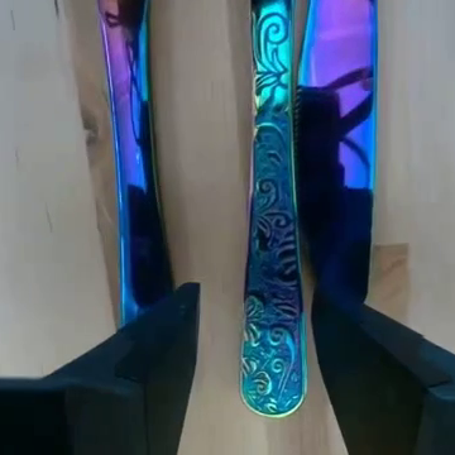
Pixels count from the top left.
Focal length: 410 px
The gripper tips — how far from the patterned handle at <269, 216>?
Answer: around 24 millimeters
